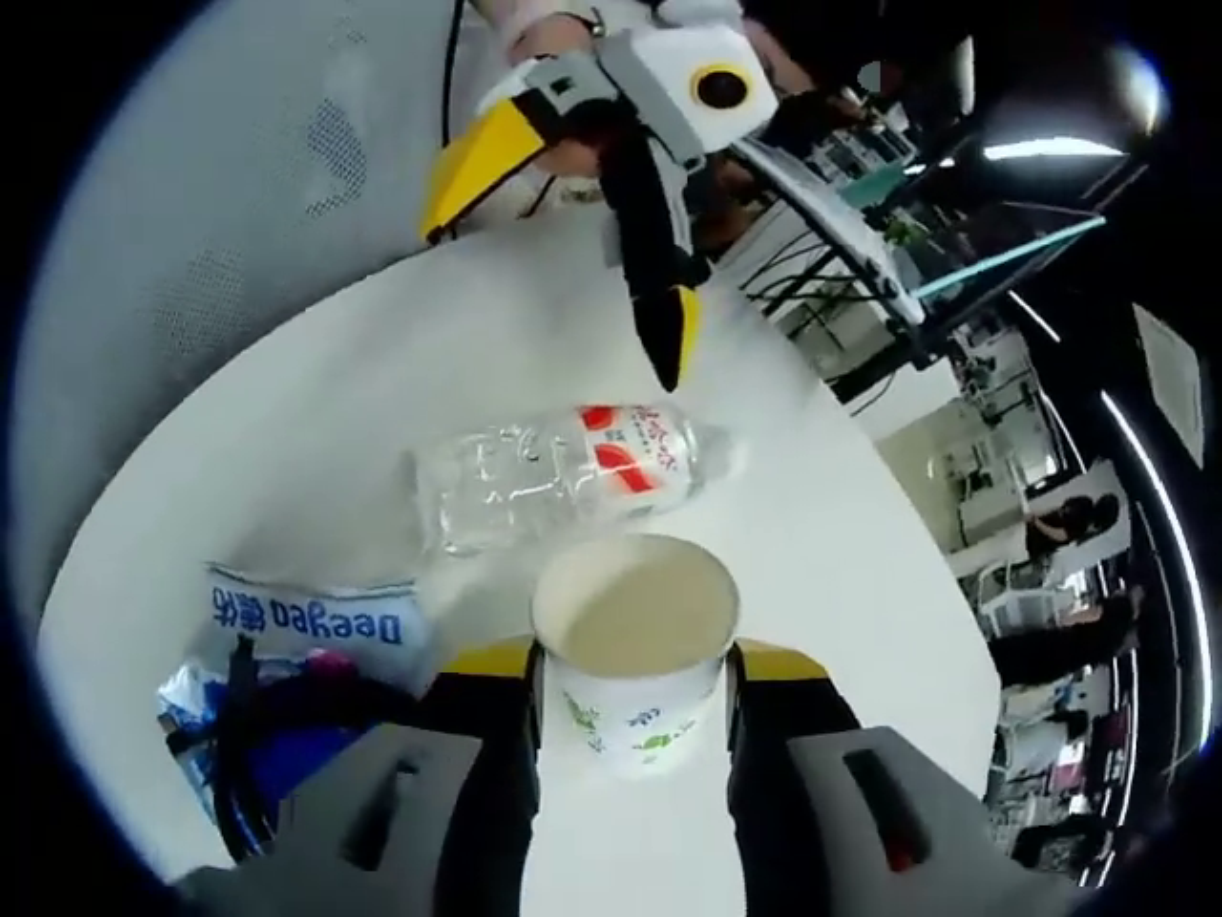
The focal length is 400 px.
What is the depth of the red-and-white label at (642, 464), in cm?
17.5
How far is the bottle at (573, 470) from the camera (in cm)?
16.1
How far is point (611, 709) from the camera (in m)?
0.099
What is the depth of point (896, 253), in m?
0.419
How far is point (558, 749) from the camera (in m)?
0.148
